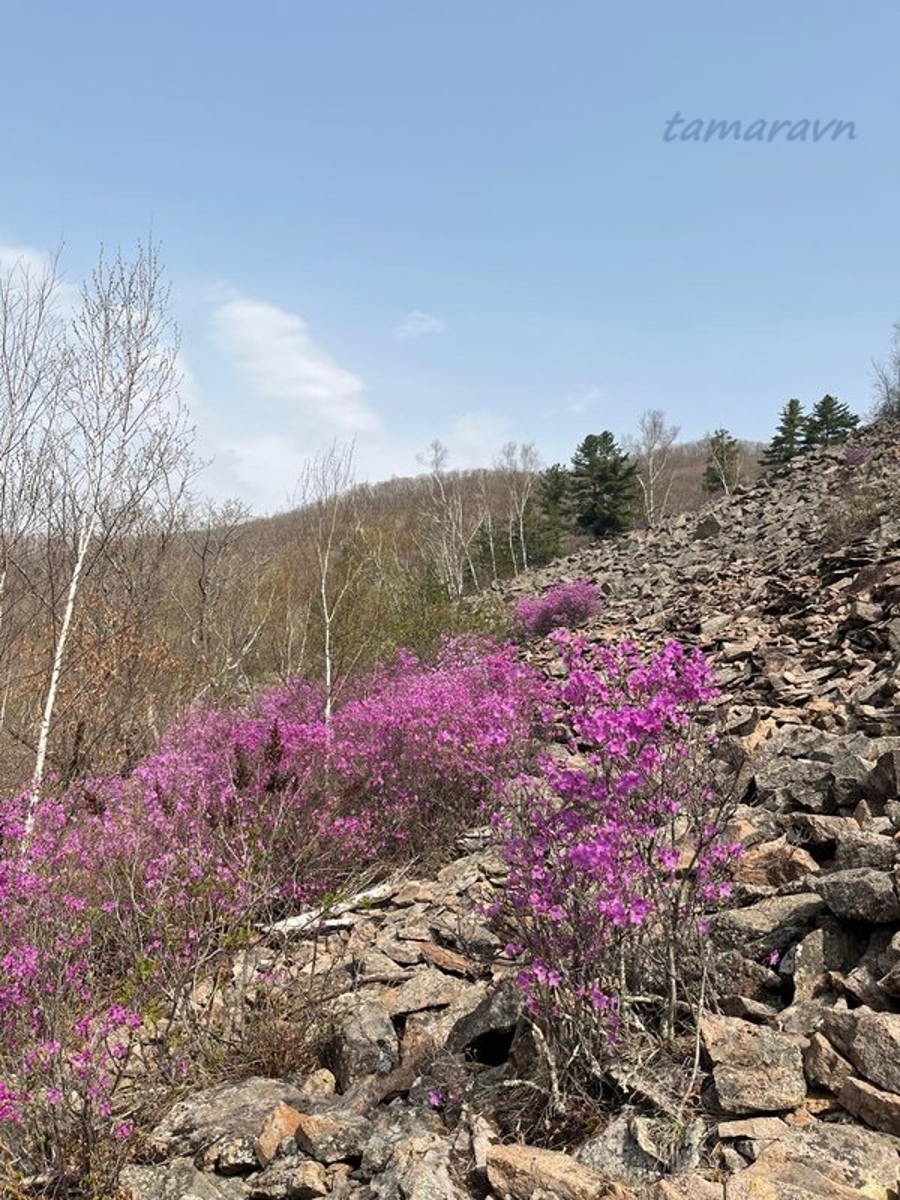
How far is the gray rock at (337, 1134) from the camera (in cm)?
332.6
